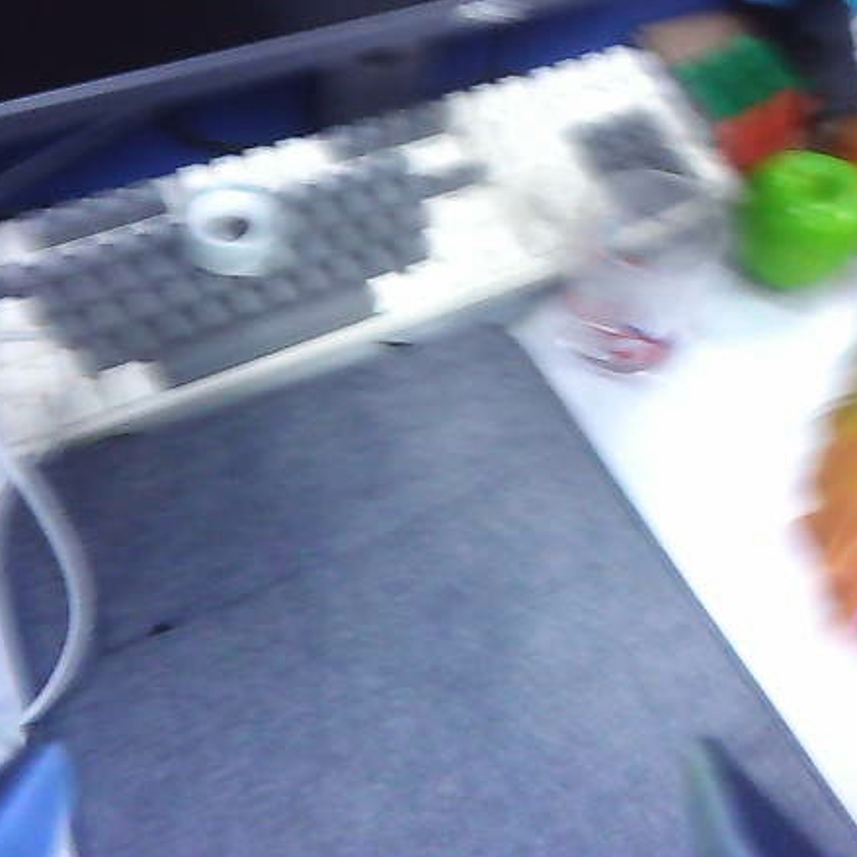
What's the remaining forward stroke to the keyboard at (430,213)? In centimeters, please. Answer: 42.6 cm
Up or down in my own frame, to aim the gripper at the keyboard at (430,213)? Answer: down
